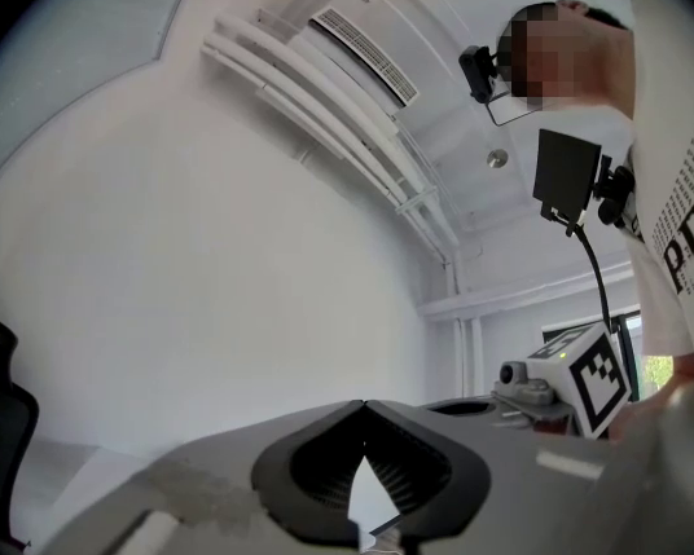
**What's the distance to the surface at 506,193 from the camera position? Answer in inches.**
69.6

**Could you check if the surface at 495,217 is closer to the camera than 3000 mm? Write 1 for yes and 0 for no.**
1

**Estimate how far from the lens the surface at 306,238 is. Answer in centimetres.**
120.7

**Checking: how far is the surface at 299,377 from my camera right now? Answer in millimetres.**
899

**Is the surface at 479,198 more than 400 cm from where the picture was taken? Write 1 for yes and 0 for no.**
0

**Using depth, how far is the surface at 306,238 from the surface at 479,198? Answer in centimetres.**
204.6

